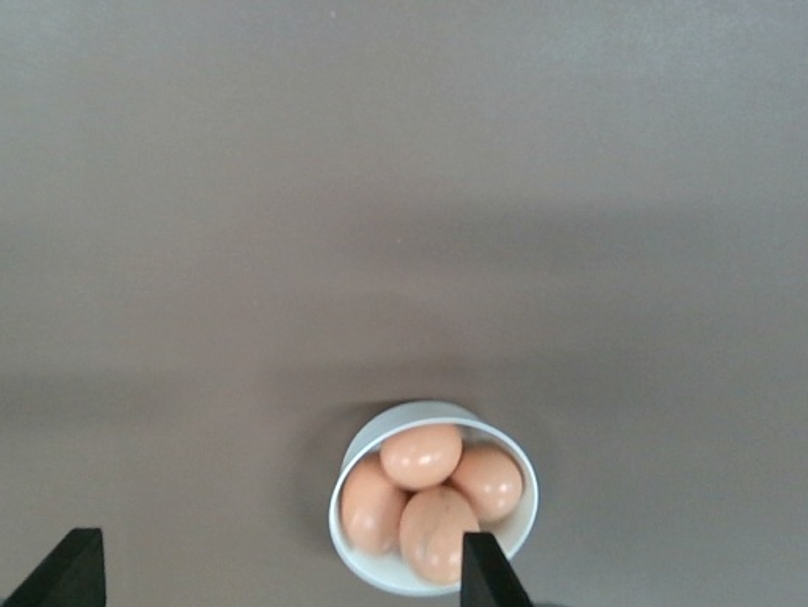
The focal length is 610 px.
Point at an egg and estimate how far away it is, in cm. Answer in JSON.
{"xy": [438, 516], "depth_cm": 33.2}
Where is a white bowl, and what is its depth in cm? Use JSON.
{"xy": [385, 573], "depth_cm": 35.7}
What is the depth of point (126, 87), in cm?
29.9
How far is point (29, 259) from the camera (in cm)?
32.5
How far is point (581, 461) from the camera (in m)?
0.386
